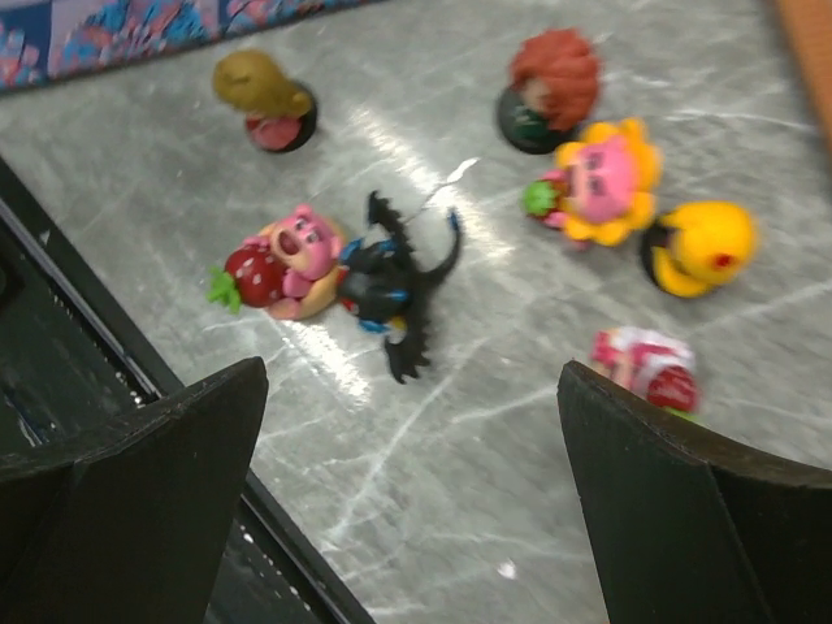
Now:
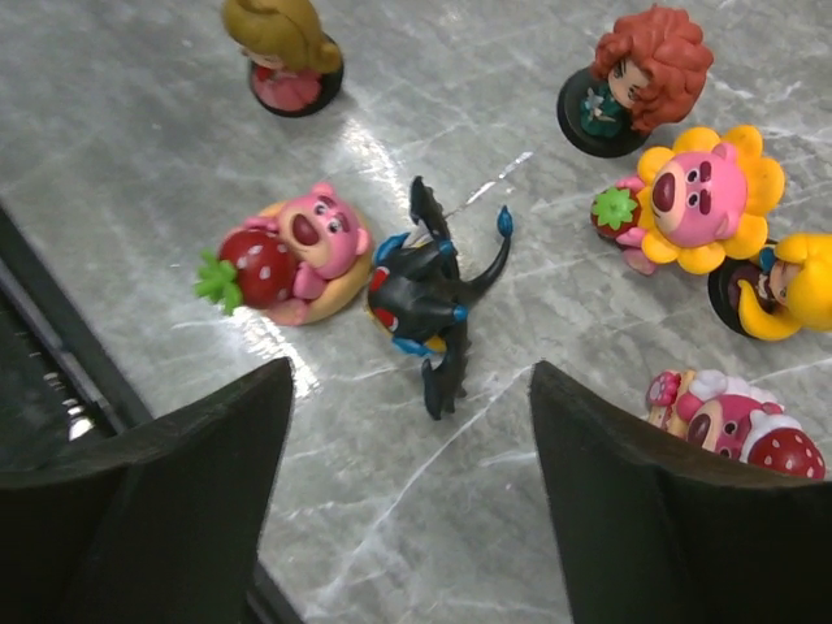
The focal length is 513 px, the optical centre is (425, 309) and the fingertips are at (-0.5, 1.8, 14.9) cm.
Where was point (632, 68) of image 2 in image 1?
[535, 82]
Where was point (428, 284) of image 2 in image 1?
[377, 275]
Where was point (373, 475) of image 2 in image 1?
[366, 435]
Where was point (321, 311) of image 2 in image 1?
[311, 306]
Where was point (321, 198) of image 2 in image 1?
[301, 216]
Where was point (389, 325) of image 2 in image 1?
[351, 310]
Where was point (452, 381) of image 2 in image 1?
[412, 353]
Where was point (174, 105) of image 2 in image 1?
[192, 156]
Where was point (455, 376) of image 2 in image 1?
[415, 348]
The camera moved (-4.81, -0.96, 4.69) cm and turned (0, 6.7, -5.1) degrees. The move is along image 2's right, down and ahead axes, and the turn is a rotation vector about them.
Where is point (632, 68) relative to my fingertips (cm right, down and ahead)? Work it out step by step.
Match in image 1: (535, 82)
Lens distortion: small
Corrected for the turn = (535, 82) rotated by (0, -6.7, 5.1) degrees = (493, 94)
Shift in x = 493 − 632 = -139 px
Pixels from centre = 493 − 425 = 68 px
Depth = (focal length × move right − pixels from centre × move ahead) ÷ shift = (513 × (-4.81) − 68 × 4.69) ÷ (-139) = (-2467.53 − 318.92) ÷ (-139) = -2786.45 ÷ (-139) = 20.0 cm
Right of the camera ≈ 8.2 cm
Down from the camera ≈ -9.6 cm
From the fingertips = (right, down, depth) − fingertips = (8.2, -9.6, 20.0) − (-0.5, 1.8, 14.9) = (8.7, -11.4, 5.1) cm
Between the fingers? no
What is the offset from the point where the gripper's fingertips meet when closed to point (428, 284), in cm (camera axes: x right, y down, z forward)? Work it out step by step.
Match in image 1: (377, 275)
Lens distortion: small
Corrected for the turn = (377, 275) rotated by (0, -6.7, 5.1) degrees = (319, 267)
Shift in x = 319 − 428 = -109 px
Pixels from centre = 319 − 425 = -106 px
Depth = (focal length × move right − pixels from centre × move ahead) ÷ shift = (513 × (-4.81) − (-106) × 4.69) ÷ (-109) = (-2467.53 − (-497.14)) ÷ (-109) = -1970.39 ÷ (-109) = 18.1 cm
Right of the camera = (x − centre x) × depth ÷ focal length = (428 − 425) × 18.1 ÷ 513 = 0.1 cm
Down from the camera = (y − centre y) × depth ÷ focal length = (284 − 309) × 18.1 ÷ 513 = -0.9 cm
From the fingertips = (right, down, depth) − fingertips = (0.1, -0.9, 18.1) − (-0.5, 1.8, 14.9) = (0.6, -2.7, 3.2) cm
Between the fingers? no
